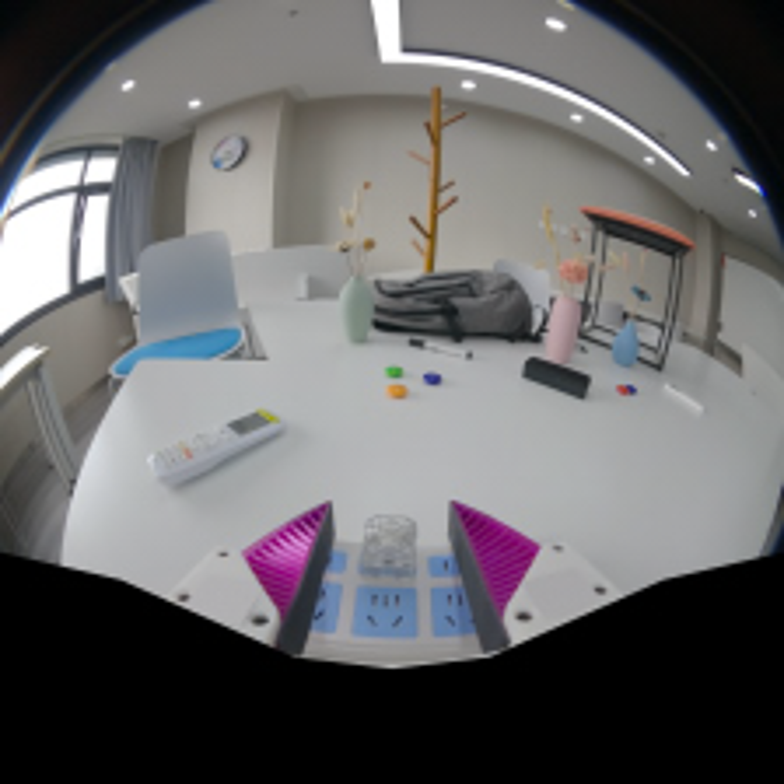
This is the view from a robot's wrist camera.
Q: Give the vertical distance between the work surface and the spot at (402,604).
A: It's 2.9 cm up.
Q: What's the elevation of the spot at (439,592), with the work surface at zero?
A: Its height is 2.9 cm.
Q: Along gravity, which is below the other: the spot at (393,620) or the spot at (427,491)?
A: The spot at (427,491) is lower.
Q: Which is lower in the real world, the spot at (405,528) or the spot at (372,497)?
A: It's the spot at (372,497).
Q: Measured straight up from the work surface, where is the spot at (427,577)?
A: Its height is 2.9 cm.
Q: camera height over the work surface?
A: It's 20.7 cm up.
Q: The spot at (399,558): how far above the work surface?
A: Its height is 5.1 cm.
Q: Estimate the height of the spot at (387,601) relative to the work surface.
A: Its height is 2.9 cm.
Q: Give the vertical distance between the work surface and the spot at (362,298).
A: It's 10.2 cm up.
